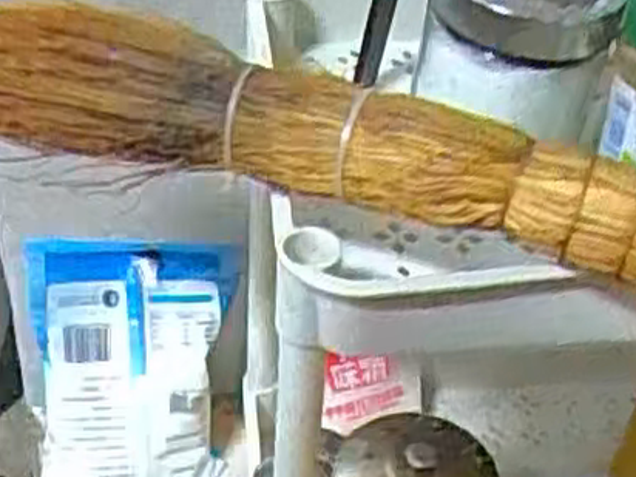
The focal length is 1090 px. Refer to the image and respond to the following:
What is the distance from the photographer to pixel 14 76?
1.271ft

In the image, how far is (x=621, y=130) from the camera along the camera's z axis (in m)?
0.43

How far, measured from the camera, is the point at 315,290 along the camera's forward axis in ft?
1.18

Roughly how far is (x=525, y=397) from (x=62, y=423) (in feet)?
0.98

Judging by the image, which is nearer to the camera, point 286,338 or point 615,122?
point 286,338

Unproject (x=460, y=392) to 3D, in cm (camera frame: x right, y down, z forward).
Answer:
(9.5, 10.3, 71.8)

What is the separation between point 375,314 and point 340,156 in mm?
55

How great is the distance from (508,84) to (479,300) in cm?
10.5

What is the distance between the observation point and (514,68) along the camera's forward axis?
16.64 inches

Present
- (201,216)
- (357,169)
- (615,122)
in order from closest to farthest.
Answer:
1. (357,169)
2. (615,122)
3. (201,216)

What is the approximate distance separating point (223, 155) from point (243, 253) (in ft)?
0.80

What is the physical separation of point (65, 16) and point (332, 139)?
10.5 centimetres

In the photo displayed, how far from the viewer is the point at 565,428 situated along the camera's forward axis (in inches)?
28.66

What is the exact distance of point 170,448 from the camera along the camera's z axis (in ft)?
2.07

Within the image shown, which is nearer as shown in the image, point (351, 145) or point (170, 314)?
point (351, 145)

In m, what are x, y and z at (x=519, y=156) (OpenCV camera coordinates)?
(0.066, -0.027, 0.352)

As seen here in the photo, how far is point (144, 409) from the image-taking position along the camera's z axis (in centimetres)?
62.7

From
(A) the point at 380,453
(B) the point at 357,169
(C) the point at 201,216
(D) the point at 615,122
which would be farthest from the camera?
(C) the point at 201,216

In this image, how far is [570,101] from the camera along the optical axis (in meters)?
0.44

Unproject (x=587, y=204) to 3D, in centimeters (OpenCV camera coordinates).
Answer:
(8.5, -1.1, 34.0)

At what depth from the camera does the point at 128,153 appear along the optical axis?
38.4 cm

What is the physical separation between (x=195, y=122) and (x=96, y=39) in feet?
0.15

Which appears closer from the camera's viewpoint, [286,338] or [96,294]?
[286,338]
